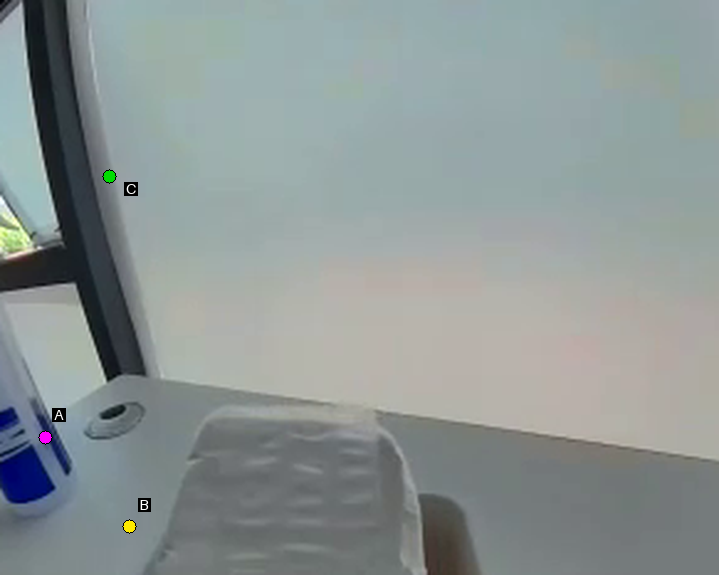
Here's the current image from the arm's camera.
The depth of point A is 188 millimeters.
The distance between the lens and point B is 172 millimeters.
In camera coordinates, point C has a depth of 745 millimeters.
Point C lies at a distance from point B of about 814 millimeters.
